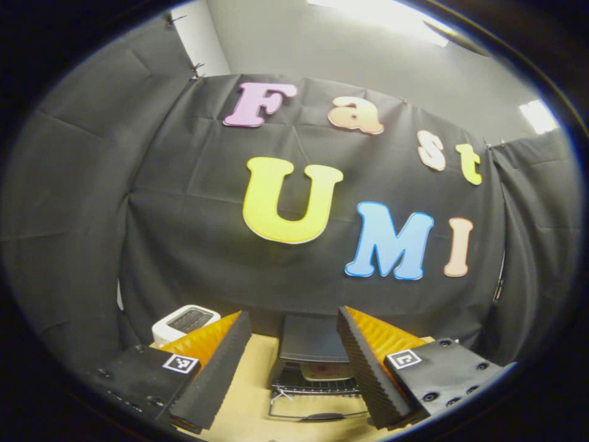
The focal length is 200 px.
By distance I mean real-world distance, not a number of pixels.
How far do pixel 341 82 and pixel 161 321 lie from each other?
1386mm

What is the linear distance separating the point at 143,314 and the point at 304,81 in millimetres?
1521

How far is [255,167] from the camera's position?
27.91 inches

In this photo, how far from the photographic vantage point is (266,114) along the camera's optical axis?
75.7 centimetres

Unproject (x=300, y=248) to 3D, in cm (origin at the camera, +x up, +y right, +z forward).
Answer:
(-11.0, 2.1, 68.9)

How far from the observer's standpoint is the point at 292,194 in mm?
711

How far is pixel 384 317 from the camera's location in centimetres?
66.7

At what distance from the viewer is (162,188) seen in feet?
2.177

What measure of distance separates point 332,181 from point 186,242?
24.01 inches

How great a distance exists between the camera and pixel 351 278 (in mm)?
685

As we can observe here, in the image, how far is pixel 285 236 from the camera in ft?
2.222

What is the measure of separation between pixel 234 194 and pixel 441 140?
1.068m

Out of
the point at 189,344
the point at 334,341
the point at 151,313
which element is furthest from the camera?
the point at 151,313

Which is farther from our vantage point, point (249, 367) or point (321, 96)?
point (321, 96)

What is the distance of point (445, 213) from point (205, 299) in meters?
1.117

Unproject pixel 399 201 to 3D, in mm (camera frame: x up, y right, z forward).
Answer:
(93, 422, 708)

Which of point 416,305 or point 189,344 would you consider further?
point 416,305

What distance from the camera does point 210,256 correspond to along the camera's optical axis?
26.34 inches

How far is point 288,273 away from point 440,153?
3.134 feet

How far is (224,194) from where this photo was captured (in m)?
0.692

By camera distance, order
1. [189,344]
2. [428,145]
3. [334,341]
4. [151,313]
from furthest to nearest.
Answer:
[428,145]
[151,313]
[334,341]
[189,344]

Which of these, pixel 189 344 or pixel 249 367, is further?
pixel 249 367

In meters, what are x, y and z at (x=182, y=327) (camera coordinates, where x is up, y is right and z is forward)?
(-0.324, -0.298, 0.390)
